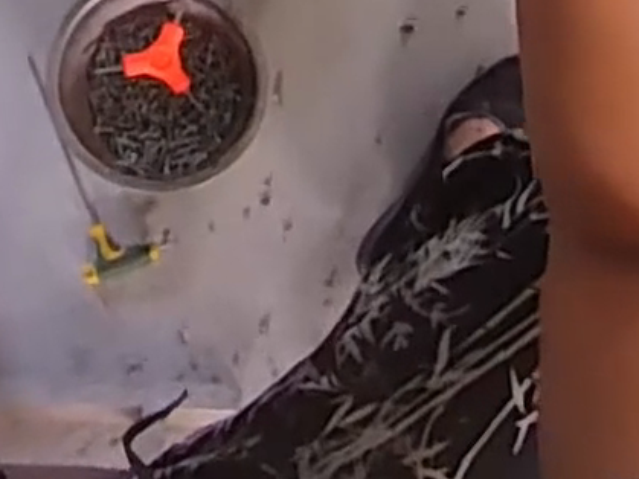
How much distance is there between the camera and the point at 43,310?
92.3cm

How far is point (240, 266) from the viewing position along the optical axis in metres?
0.956

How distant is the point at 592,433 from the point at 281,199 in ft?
2.089

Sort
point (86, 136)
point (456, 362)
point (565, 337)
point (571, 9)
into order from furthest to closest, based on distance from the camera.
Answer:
1. point (86, 136)
2. point (456, 362)
3. point (565, 337)
4. point (571, 9)

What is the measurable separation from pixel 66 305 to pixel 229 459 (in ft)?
1.327

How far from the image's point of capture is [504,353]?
440mm

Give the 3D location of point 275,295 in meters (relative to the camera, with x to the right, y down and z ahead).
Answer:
(-0.041, 0.051, 0.962)

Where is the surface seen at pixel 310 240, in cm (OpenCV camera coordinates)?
(-0.9, 0.1, 96.7)

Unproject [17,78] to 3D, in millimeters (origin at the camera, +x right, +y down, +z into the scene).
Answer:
(-264, -141, 912)

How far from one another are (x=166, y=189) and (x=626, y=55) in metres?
0.642

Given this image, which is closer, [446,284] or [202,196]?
[446,284]

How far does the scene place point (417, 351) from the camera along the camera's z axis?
0.465 meters

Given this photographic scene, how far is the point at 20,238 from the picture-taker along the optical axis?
926mm

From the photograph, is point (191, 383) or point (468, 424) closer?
point (468, 424)

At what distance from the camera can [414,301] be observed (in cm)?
48.6

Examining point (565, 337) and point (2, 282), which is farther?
point (2, 282)

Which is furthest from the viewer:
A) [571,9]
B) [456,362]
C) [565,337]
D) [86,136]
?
[86,136]

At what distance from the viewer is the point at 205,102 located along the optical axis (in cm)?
93.0

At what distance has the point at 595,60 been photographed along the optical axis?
31.7 cm

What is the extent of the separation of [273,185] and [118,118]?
152 millimetres

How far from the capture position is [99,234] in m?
0.929

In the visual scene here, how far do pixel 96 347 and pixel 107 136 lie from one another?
7.33 inches

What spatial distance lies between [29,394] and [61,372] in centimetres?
3.3
